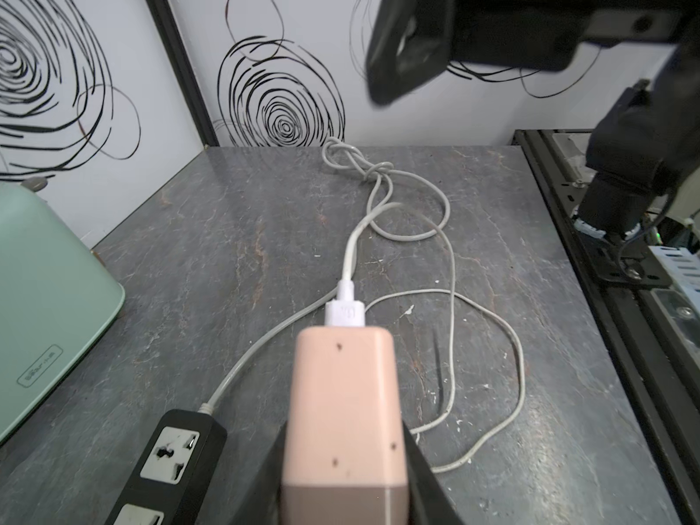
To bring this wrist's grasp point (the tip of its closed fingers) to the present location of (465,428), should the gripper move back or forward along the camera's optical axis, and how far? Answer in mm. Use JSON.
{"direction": "forward", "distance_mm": 155}

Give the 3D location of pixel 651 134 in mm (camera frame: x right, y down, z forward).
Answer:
(290, -116, 291)

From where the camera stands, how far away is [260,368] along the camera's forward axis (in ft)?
0.993

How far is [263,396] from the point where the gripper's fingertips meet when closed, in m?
0.216

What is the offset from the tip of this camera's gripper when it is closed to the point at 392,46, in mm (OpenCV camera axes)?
(16, -116, 0)

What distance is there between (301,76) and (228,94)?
197 millimetres

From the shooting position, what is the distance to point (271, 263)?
0.413m

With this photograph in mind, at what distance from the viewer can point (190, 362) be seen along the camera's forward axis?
0.315m

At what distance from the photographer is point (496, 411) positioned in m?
0.257

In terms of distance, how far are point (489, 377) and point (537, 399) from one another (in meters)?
0.040

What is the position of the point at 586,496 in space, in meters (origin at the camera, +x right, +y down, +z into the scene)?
(0.170, 0.158, 0.214)

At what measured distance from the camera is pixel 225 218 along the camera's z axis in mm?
500

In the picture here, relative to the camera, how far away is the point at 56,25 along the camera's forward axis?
1.457 ft

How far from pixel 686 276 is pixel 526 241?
156 millimetres

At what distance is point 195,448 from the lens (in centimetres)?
22.7

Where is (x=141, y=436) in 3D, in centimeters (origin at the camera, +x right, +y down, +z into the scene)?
(-19.4, 15.1, 26.5)

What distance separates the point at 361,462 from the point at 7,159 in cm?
61.3

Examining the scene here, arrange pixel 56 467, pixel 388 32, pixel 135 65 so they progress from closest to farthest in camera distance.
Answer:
pixel 388 32 → pixel 56 467 → pixel 135 65

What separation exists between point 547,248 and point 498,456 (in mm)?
261

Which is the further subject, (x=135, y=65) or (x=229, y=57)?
(x=229, y=57)

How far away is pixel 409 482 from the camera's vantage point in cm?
6.5

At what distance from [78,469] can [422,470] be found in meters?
0.337

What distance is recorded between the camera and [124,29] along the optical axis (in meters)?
0.544

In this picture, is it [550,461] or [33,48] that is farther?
[33,48]

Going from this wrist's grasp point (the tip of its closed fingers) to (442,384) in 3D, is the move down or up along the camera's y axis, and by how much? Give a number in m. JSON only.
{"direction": "down", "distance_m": 0.056}

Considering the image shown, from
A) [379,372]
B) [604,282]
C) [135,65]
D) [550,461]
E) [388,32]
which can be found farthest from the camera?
[135,65]

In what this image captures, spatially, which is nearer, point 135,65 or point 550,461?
point 550,461
